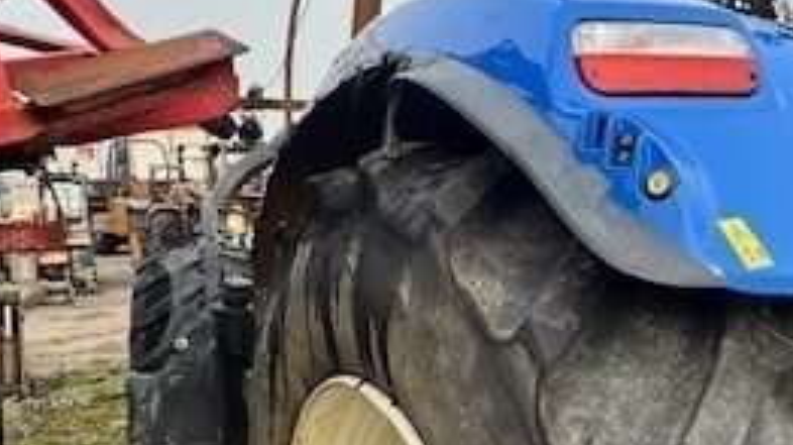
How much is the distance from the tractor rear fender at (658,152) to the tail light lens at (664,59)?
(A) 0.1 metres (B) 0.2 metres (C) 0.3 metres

B

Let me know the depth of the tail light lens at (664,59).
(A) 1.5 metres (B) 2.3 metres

B

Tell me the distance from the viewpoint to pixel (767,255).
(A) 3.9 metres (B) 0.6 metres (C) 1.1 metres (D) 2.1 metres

D

